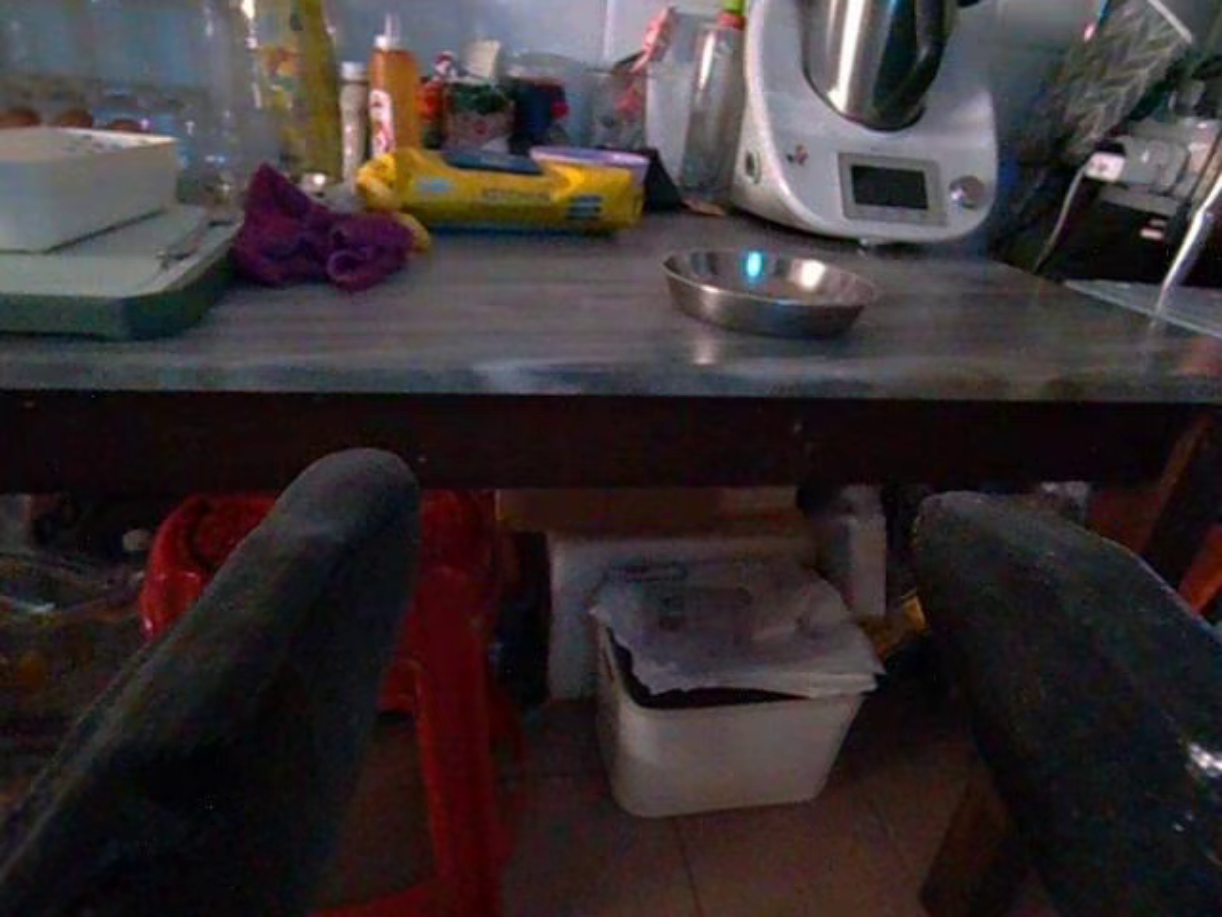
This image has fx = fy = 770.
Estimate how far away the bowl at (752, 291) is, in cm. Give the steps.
True size ≈ 13.1 cm
Edge pixels: (666, 278), (864, 308)
Size in the image = √((864 - 666)² + (308 - 278)²) = 200 px
Distance from the camera = focal length · true size / size in the image = 770 · 13.1 / 200 = 50.4 cm
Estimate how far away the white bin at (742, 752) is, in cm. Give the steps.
True size ≈ 31.9 cm
Edge pixels: (599, 715), (828, 775)
Size in the image = √((828 - 599)² + (775 - 715)²) = 237 px
Distance from the camera = focal length · true size / size in the image = 770 · 31.9 / 237 = 103.6 cm
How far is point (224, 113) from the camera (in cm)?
85.2
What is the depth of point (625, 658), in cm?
91.9
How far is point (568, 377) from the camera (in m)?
0.425
